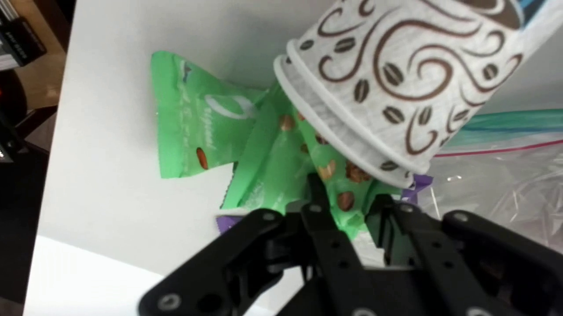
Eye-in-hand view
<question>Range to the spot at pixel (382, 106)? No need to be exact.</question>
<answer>11 centimetres.</answer>
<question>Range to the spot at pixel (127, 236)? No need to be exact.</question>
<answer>31 centimetres.</answer>
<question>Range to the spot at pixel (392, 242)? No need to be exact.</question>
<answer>13 centimetres.</answer>
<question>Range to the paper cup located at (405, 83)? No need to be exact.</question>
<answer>11 centimetres.</answer>
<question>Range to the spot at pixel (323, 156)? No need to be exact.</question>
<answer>15 centimetres.</answer>
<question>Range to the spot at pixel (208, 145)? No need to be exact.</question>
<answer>19 centimetres.</answer>
